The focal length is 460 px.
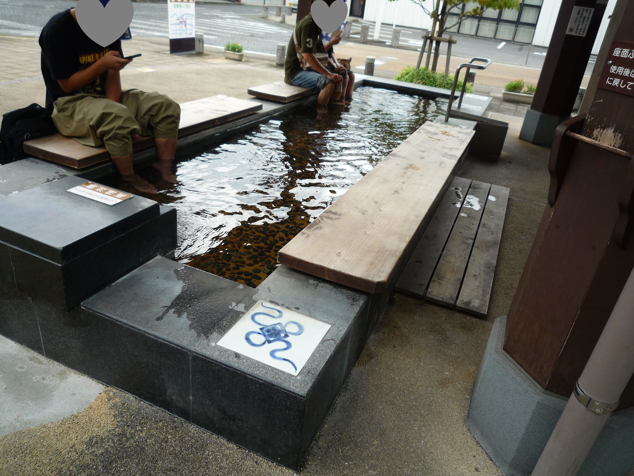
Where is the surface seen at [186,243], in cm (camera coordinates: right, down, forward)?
(-86, 4, 302)

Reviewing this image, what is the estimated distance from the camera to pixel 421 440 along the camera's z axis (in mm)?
2033

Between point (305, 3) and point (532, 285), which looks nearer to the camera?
point (532, 285)

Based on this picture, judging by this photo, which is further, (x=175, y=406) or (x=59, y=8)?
(x=59, y=8)

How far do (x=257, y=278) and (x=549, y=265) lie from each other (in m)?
1.64

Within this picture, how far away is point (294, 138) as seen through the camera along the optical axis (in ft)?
17.6

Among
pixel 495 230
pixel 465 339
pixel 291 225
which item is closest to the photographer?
pixel 465 339

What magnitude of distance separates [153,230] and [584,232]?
194 cm

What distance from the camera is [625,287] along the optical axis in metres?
1.36

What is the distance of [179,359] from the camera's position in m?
1.83

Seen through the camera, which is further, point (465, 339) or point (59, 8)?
point (59, 8)

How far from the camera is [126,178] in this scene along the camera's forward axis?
3.61 metres

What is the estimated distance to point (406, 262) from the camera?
3.36 meters

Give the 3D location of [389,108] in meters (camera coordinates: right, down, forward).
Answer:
(1.18, -2.09, 7.38)

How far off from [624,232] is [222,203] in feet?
9.13

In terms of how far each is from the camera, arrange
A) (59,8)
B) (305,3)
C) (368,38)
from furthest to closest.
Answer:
(368,38) > (59,8) > (305,3)

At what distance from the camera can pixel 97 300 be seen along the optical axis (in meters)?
2.00

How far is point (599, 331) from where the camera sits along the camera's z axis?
1626 millimetres

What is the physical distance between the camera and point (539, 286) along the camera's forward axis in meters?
1.83

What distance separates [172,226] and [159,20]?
749 inches

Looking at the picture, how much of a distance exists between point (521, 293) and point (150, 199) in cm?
249

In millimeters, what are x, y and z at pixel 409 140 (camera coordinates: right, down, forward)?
(931, -976, 4590)

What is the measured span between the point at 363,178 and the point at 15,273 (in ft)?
7.33
